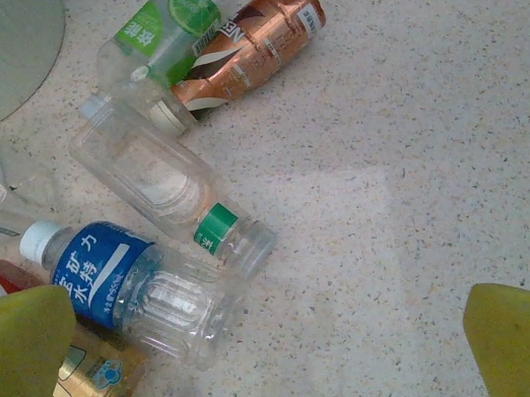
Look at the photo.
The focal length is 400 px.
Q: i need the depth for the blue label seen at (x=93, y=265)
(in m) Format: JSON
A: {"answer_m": 0.254}
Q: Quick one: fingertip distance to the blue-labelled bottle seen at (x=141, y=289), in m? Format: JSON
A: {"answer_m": 0.183}
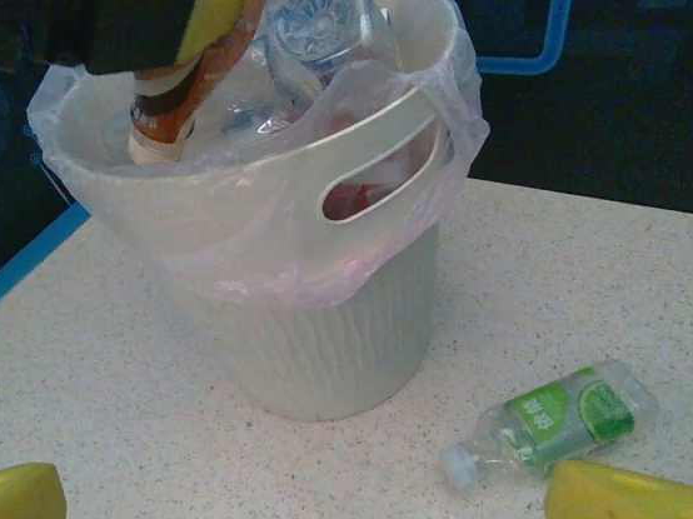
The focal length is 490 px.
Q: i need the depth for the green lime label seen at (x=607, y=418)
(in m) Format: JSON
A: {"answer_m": 0.358}
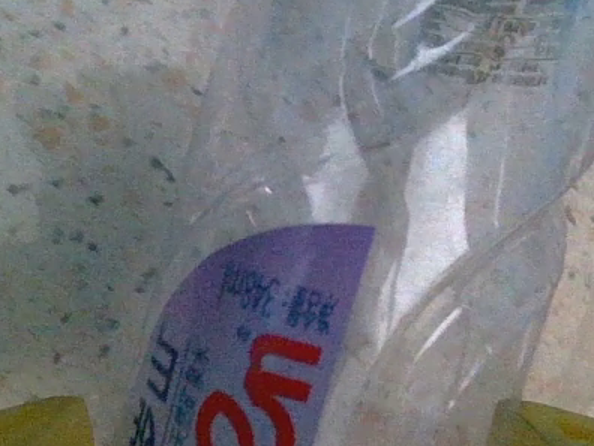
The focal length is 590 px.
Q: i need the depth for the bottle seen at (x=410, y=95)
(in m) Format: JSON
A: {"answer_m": 0.114}
